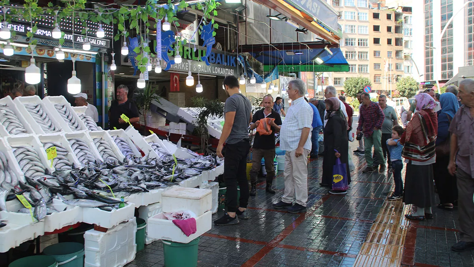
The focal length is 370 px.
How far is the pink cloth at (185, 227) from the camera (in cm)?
370.3
